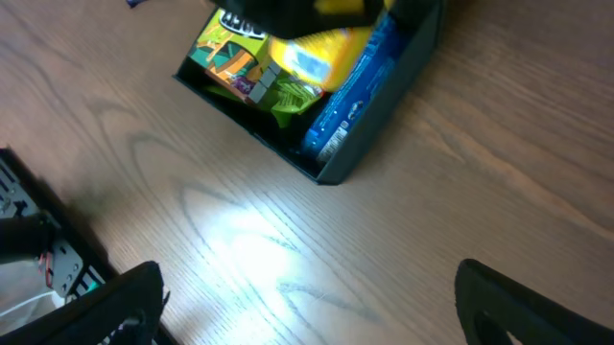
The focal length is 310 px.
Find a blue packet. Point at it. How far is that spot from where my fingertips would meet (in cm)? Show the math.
Where the fingertips would meet: at (303, 285), depth ≈ 9.5 cm
Blue packet: at (348, 102), depth ≈ 29.9 cm
Forward = object depth − fingertip depth = 29.9 − 9.5 = 20.4 cm
Right of the fingertips ≈ 4.3 cm
Down from the fingertips ≈ -10.1 cm
Total distance = √(forward² + right² + down²) = √(20.4² + 4.3² + (-10.1)²) = 23.2 cm
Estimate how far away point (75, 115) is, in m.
0.491
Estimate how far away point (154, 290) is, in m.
0.094
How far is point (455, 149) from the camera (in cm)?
30.6
